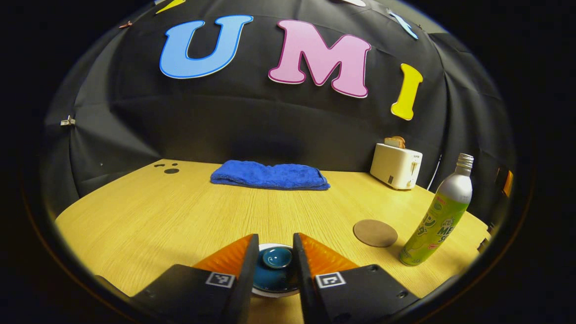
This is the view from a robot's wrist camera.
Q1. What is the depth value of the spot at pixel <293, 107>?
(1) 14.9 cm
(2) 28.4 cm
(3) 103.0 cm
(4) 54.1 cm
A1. (4) 54.1 cm

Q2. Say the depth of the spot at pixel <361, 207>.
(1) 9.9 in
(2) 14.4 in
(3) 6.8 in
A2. (2) 14.4 in

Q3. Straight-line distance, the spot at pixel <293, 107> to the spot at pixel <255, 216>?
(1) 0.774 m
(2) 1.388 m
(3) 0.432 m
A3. (3) 0.432 m

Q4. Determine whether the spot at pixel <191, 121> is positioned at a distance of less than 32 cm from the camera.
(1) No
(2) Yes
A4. (1) No

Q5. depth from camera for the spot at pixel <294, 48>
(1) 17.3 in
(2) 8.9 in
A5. (1) 17.3 in

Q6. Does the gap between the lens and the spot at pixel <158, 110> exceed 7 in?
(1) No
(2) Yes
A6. (2) Yes

